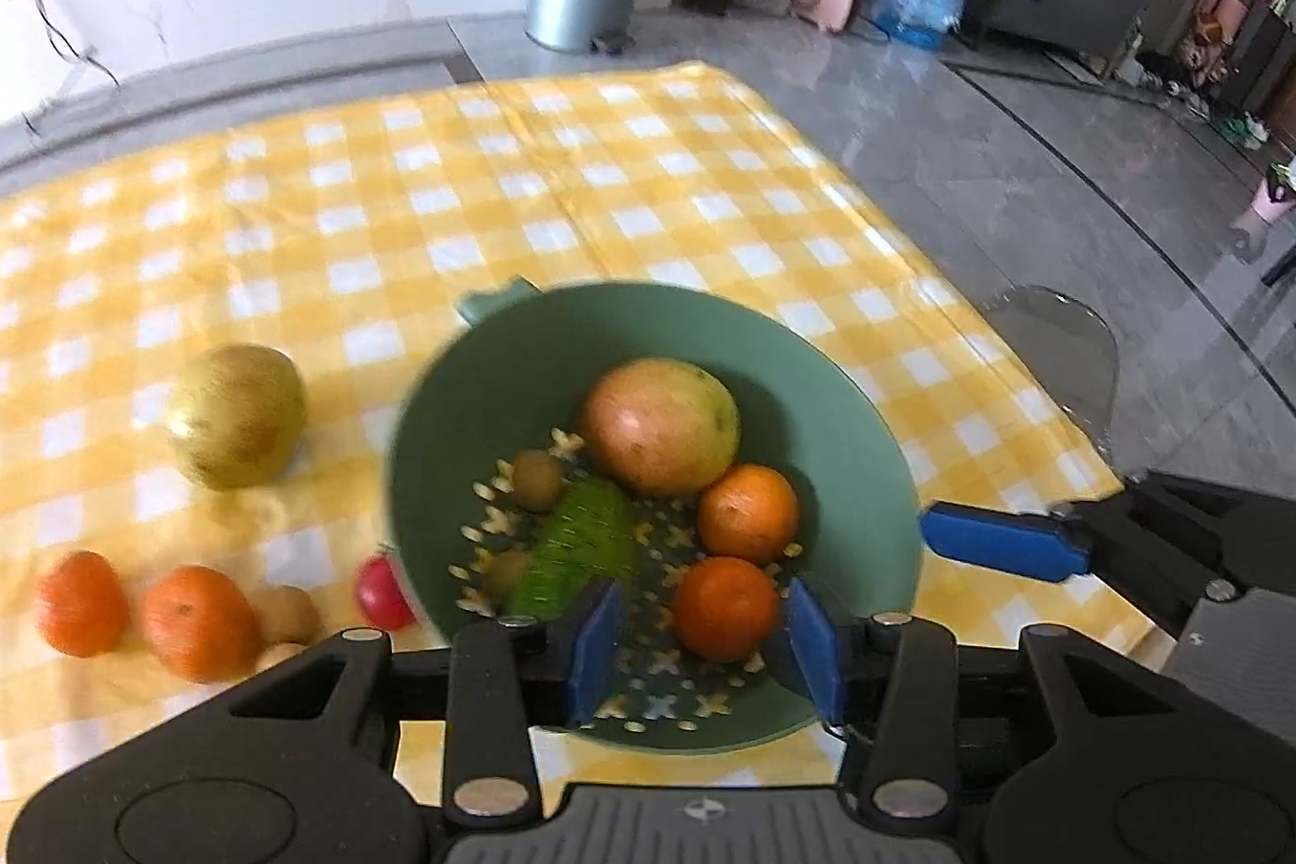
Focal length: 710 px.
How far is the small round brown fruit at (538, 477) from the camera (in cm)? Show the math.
Actual span ≈ 2.7 cm
Edges: (538, 450), (538, 512)
Span in pixels = 512 − 450 = 62 px
Depth = focal length × actual span / span in pixels = 710 × 2.7 / 62 = 30.9 cm
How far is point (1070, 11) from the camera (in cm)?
234.6
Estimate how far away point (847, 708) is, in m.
0.099
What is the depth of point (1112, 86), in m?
2.817
